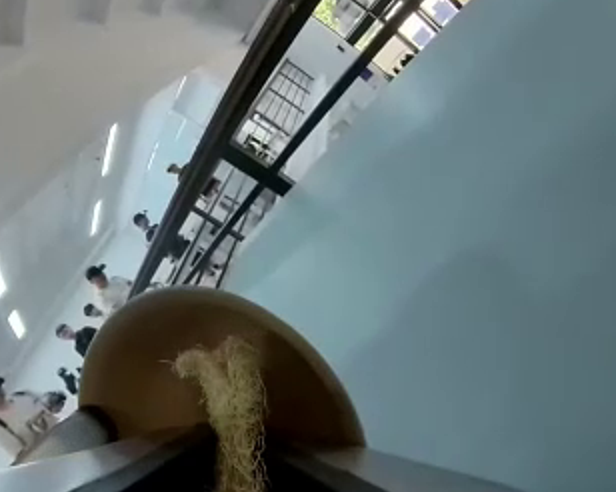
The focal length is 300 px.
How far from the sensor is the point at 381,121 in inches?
19.57

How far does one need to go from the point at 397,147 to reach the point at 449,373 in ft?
1.020

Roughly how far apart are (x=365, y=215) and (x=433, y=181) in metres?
0.097

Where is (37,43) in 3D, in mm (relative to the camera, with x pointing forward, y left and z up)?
(2209, 2826, 2434)

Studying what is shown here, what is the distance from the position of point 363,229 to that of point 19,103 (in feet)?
12.084

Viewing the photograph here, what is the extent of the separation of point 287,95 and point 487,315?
6.496 metres

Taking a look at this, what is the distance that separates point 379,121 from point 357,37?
23.056 ft

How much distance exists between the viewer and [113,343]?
0.344ft

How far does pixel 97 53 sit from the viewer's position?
2.975 metres

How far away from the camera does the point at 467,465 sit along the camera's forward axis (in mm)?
130

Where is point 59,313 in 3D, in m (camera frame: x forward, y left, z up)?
(4.447, 4.739, -1.238)

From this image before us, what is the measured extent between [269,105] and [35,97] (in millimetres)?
3925

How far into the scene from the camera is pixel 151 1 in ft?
12.250

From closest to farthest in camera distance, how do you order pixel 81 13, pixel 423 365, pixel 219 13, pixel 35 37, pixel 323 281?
pixel 423 365 < pixel 323 281 < pixel 35 37 < pixel 81 13 < pixel 219 13

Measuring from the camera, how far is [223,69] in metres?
5.240

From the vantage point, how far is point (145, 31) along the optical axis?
12.187 feet

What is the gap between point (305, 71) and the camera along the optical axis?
6.633 m

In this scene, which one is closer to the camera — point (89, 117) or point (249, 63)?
point (249, 63)

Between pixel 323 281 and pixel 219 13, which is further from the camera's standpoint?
pixel 219 13

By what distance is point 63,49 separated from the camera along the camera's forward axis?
2.525 meters

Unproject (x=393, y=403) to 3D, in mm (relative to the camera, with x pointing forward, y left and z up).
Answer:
(191, -61, -103)

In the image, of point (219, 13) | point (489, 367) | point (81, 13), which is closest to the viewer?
point (489, 367)

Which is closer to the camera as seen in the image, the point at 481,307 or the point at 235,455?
the point at 235,455
